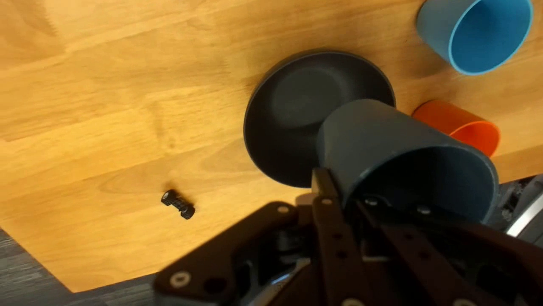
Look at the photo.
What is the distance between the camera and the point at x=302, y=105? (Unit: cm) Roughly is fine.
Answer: 39 cm
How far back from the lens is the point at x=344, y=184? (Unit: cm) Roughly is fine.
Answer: 14 cm
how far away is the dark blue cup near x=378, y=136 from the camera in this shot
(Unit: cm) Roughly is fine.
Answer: 14 cm
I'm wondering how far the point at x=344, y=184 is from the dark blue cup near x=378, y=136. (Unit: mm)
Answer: 27 mm
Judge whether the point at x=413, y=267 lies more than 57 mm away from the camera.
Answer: Yes
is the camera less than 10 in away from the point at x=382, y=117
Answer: Yes
